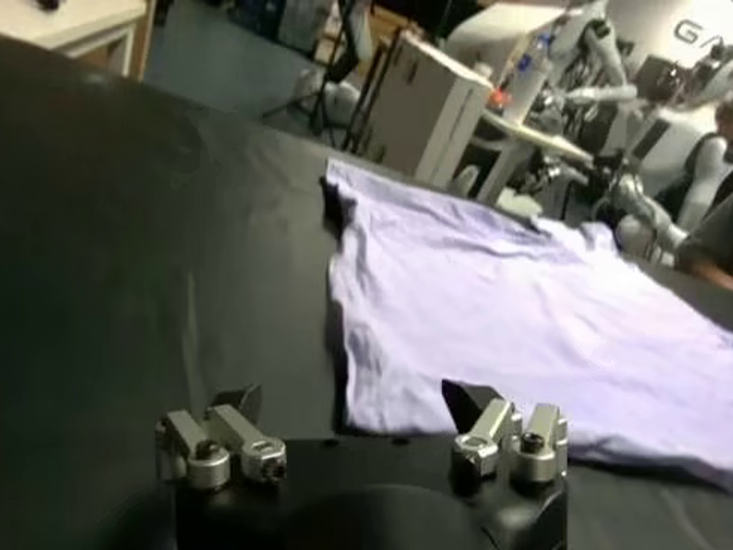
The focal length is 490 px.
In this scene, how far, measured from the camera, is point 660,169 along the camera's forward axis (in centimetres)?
197.2

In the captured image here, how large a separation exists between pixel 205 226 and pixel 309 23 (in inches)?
242.04

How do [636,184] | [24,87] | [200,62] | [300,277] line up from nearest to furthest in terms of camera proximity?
[300,277] → [24,87] → [636,184] → [200,62]

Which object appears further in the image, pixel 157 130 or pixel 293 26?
pixel 293 26

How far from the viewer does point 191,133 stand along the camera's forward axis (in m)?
0.522

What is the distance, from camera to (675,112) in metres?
1.977

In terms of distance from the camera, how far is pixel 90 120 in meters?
0.459

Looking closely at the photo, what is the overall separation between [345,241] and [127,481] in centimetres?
27.9

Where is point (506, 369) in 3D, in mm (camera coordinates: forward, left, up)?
(378, -105, -72)

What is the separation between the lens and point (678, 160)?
75.83 inches

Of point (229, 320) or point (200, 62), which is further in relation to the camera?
point (200, 62)

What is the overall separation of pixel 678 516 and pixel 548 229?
46.2 cm

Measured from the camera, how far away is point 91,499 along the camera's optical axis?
0.187m

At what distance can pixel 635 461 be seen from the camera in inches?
13.56

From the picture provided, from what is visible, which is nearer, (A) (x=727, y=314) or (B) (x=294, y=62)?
(A) (x=727, y=314)

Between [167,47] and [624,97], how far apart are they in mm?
3361

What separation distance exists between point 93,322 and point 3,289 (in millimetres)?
51

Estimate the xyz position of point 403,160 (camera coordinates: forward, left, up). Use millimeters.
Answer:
(1554, -114, 358)

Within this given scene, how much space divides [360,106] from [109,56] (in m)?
2.429

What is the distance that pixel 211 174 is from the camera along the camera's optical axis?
46.5 cm

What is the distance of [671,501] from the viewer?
336 mm

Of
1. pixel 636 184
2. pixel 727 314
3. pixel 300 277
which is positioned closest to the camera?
pixel 300 277

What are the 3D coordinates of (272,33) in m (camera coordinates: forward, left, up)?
(6.182, 1.209, 3.078)
